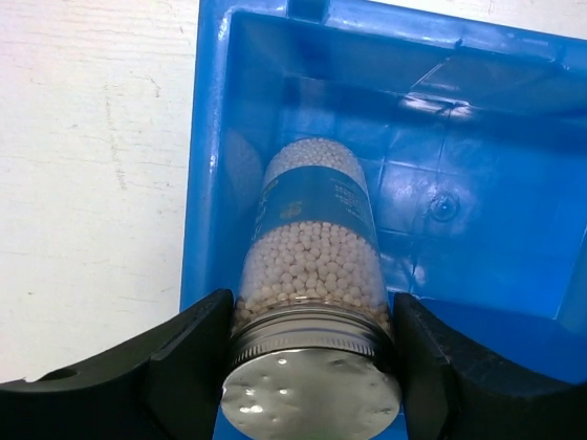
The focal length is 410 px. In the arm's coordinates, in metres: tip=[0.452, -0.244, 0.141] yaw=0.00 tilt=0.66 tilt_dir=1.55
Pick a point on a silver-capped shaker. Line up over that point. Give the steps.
Silver-capped shaker: pixel (309, 236)
Spot straight below the gripper: (312, 301)
Error right in the image: about -0.001 m
Error up in the image: about 0.024 m
Image right, in the arm's axes = (cos(yaw), sin(yaw)) = (cos(0.00), sin(0.00)) = (1.000, 0.000)
Image up, in the arm's axes = (-sin(yaw), cos(yaw)) = (0.000, 1.000)
Move = error right * image right + error up * image up = -0.001 * (1.000, 0.000) + 0.024 * (0.000, 1.000) = (-0.001, 0.024) m
New position = tip + move = (0.452, -0.244) + (-0.001, 0.024) = (0.451, -0.220) m
Distance to move = sqrt((-0.001)^2 + 0.024^2) = 0.024 m
Already lined up (within 0.02 m)? 0.024 >= 0.02, so no
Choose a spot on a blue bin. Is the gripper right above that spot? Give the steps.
Blue bin: pixel (209, 157)
Spot straight below the gripper: (312, 301)
Error right in the image: about -0.040 m
Error up in the image: about 0.051 m
Image right, in the arm's axes = (cos(yaw), sin(yaw)) = (cos(0.00), sin(0.00)) = (1.000, 0.000)
Image up, in the arm's axes = (-sin(yaw), cos(yaw)) = (0.000, 1.000)
Move = error right * image right + error up * image up = -0.040 * (1.000, 0.000) + 0.051 * (0.000, 1.000) = (-0.040, 0.051) m
New position = tip + move = (0.452, -0.244) + (-0.040, 0.051) = (0.412, -0.193) m
Distance to move = sqrt((-0.040)^2 + 0.051^2) = 0.065 m
Lined up (within 0.02 m)? 0.065 >= 0.02, so no
